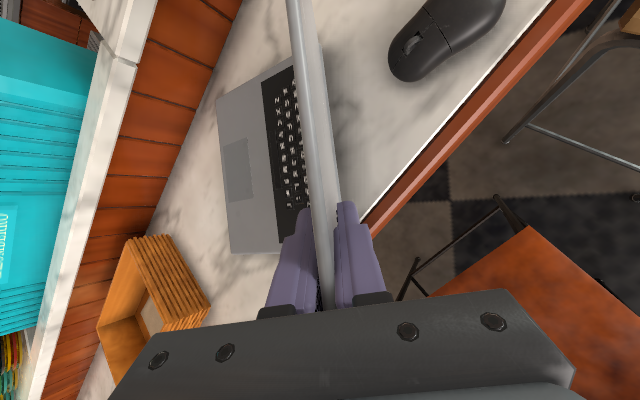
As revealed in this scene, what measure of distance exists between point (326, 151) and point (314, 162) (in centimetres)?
6.7

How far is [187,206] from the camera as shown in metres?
0.529

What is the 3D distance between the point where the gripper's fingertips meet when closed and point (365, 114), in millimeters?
203

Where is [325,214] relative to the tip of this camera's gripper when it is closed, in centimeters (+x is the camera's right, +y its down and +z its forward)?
(-0.4, -0.9, -5.9)

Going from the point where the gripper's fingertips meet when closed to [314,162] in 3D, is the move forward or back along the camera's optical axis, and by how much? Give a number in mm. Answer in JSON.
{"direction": "back", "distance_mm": 60}

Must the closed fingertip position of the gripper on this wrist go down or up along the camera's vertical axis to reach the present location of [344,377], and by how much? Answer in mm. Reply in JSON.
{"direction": "down", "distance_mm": 20}

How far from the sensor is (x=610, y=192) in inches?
32.08

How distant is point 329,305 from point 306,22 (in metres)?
0.132

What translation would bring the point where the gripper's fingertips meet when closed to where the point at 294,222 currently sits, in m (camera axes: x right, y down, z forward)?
(-0.043, 0.017, 0.199)

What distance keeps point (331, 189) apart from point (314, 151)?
0.067 m

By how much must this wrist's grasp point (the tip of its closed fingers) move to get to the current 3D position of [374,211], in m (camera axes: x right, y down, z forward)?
(0.061, -0.001, 0.153)

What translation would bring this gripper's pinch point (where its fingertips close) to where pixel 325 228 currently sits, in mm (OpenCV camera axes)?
(-4, -4, -61)

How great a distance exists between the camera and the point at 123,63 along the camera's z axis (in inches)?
14.13

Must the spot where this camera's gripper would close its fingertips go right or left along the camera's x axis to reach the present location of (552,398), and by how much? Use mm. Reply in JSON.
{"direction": "right", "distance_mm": 30}

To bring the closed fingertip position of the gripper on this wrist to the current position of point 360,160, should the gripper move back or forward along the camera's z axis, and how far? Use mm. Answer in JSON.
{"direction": "forward", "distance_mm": 160}

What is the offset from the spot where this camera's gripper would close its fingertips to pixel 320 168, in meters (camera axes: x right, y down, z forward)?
(-0.006, -0.027, -0.058)

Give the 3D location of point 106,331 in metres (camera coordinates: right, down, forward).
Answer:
(-0.524, 0.323, 0.608)

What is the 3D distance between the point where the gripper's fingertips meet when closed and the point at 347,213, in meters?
0.026

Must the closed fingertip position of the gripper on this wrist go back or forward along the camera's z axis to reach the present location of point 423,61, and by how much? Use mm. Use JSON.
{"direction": "forward", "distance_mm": 93}

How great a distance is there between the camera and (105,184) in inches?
18.95
